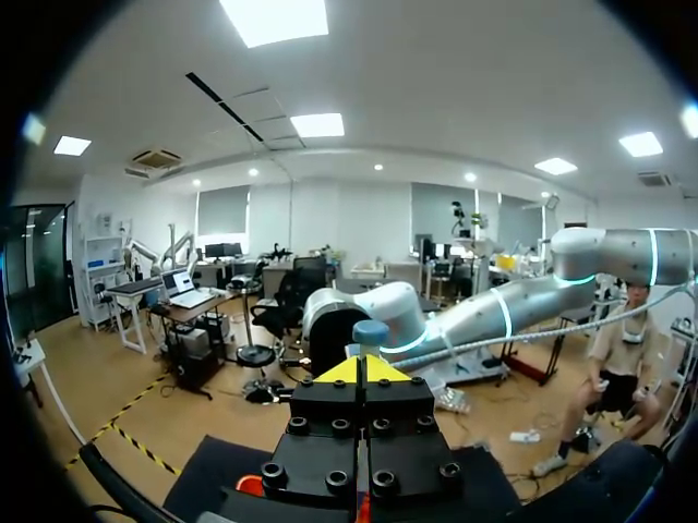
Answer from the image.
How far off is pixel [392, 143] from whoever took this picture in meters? 2.98
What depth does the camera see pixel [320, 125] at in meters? 2.32
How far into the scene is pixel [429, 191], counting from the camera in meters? 4.87
